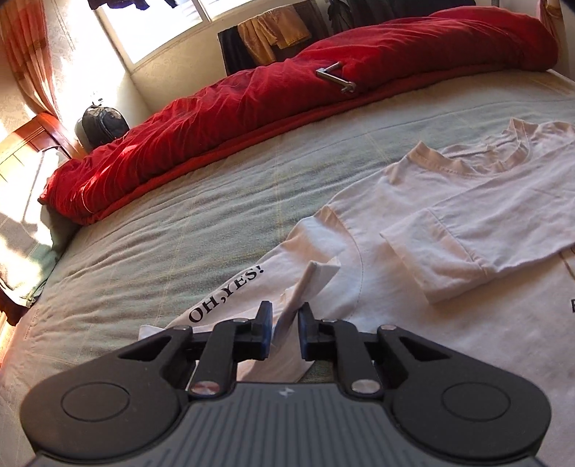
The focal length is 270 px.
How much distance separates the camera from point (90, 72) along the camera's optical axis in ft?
4.278

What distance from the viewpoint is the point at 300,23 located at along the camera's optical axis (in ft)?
3.970

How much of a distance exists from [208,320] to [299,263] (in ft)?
0.350

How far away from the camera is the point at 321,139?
1.502 feet

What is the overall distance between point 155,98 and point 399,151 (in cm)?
235.8

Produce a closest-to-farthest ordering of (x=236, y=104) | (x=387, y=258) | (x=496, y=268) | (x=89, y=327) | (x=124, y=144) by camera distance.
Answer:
(x=496, y=268) < (x=387, y=258) < (x=89, y=327) < (x=236, y=104) < (x=124, y=144)

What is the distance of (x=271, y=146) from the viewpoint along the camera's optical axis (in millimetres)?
518

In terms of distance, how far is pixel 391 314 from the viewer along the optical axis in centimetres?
18.1

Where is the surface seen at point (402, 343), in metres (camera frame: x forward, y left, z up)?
(0.075, -0.036, -0.034)

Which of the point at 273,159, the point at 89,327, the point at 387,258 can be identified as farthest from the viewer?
the point at 273,159

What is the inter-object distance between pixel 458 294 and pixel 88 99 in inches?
80.88

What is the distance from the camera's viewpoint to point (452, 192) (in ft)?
0.786

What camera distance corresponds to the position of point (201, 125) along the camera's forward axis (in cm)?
58.2

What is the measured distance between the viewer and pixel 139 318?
294 millimetres

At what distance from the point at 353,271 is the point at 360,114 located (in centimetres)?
37.6

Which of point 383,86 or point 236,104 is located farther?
point 236,104

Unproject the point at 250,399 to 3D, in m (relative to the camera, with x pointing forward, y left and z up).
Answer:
(0.053, 0.008, -0.037)

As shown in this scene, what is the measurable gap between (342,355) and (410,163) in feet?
0.959

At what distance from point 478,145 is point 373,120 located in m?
0.206

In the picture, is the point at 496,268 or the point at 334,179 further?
the point at 334,179

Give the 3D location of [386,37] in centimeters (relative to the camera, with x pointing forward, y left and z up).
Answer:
(49.3, -23.5, 47.0)

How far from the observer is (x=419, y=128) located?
14.42 inches

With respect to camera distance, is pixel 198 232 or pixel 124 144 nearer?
pixel 198 232
